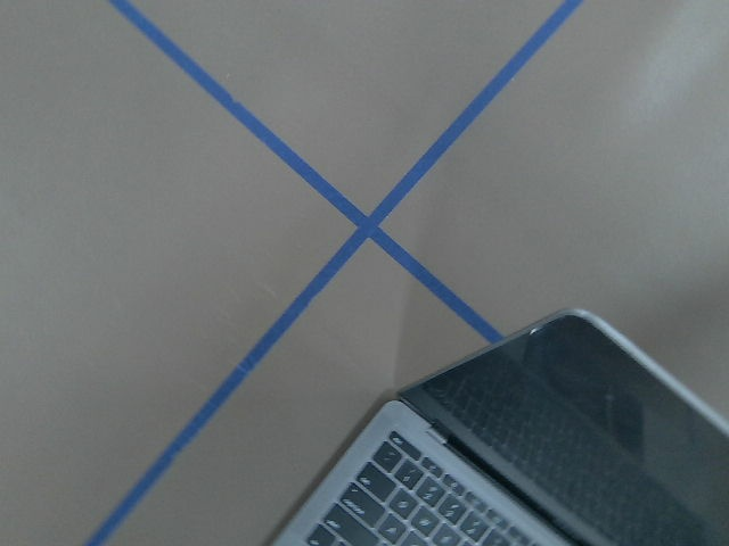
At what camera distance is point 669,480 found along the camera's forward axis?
0.816 ft

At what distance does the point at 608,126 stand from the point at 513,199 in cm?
8.6

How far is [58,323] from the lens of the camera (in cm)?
38.5

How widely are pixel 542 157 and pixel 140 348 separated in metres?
0.321

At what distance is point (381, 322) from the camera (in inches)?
14.96

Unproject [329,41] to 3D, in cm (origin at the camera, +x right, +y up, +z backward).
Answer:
(-2.5, 17.0, -38.3)

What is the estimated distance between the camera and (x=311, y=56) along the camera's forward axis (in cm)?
38.3

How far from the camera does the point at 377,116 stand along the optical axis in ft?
1.252

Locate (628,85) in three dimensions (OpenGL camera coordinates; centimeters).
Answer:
(18.9, 13.6, -37.8)

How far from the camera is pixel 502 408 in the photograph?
286mm

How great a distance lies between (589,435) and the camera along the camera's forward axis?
251 mm

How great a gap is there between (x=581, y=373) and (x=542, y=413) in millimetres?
57

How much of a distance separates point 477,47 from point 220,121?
0.193 metres

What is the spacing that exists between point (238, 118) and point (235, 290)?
125 mm

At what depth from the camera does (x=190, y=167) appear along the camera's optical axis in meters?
0.384

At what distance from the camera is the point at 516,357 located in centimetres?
23.4

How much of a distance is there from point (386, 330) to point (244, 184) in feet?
0.484

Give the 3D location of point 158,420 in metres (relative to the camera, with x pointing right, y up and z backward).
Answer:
(-0.149, -0.105, -0.382)
